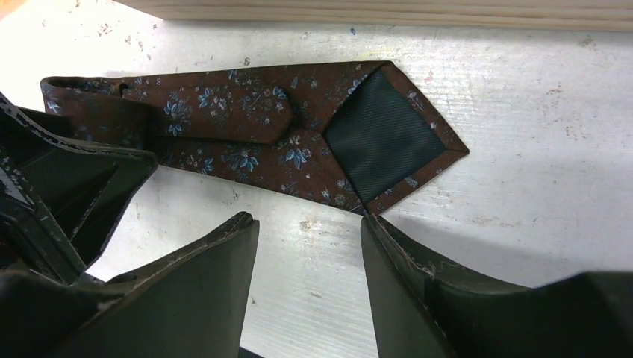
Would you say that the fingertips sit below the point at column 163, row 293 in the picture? No.
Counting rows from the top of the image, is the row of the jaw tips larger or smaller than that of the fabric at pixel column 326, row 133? Larger.
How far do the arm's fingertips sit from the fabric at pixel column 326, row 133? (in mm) 51 mm.
